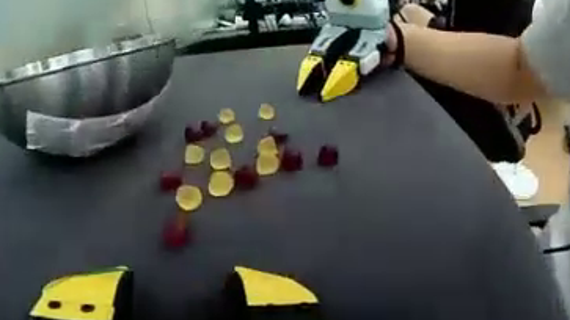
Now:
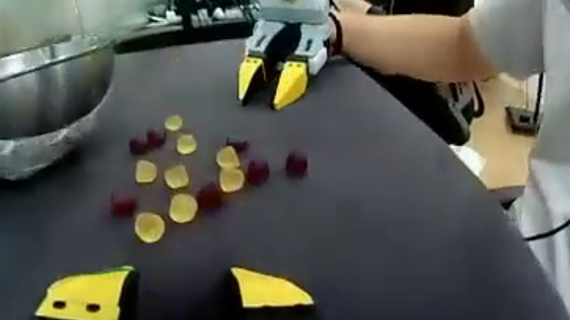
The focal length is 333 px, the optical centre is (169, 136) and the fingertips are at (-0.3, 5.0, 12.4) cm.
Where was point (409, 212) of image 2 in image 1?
[426, 204]
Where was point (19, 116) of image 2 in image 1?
[86, 98]
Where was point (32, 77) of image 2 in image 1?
[99, 66]
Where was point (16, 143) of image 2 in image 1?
[82, 122]
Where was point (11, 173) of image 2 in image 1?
[75, 149]
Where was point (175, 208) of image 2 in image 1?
[214, 183]
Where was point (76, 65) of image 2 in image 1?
[140, 56]
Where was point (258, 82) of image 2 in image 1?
[316, 76]
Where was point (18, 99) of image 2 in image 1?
[85, 84]
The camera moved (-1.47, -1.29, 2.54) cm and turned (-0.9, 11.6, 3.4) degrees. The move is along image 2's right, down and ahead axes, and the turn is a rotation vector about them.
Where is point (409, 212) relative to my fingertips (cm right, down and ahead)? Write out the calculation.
In image 1: (426, 204)
Lens distortion: too large to triangulate
Depth by eye ≈ 13.7 cm
Right of the camera ≈ 12.5 cm
Down from the camera ≈ 4.0 cm
From the fingertips = (right, down, depth) - fingertips = (12.5, 4.0, 13.7) - (-0.3, 5.0, 12.4) = (12.8, -1.0, 1.3) cm
Between the fingers? no
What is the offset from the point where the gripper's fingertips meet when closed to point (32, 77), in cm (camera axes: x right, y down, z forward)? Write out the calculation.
In image 1: (99, 66)
Lens distortion: too large to triangulate
Depth by eye ≈ 18.2 cm
Right of the camera ≈ -8.1 cm
Down from the camera ≈ -3.4 cm
From the fingertips = (right, down, depth) - fingertips = (-8.1, -3.4, 18.2) - (-0.3, 5.0, 12.4) = (-7.8, -8.4, 5.8) cm
Between the fingers? no
